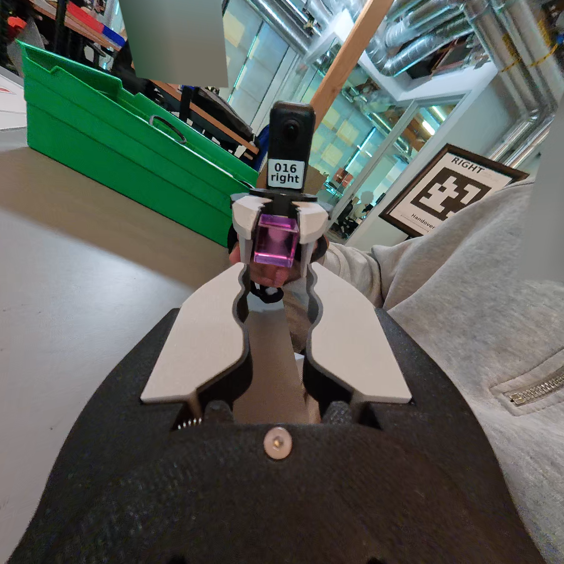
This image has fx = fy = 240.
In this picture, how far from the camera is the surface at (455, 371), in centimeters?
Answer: roughly 20.3 cm
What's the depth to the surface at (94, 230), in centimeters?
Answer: roughly 24.0 cm
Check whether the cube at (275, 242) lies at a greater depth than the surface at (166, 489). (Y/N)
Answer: Y
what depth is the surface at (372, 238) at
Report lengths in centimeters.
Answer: roughly 311.0 cm
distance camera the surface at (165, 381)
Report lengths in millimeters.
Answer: roughly 67 mm
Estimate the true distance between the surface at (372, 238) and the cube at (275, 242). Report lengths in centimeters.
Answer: roughly 324.4 cm
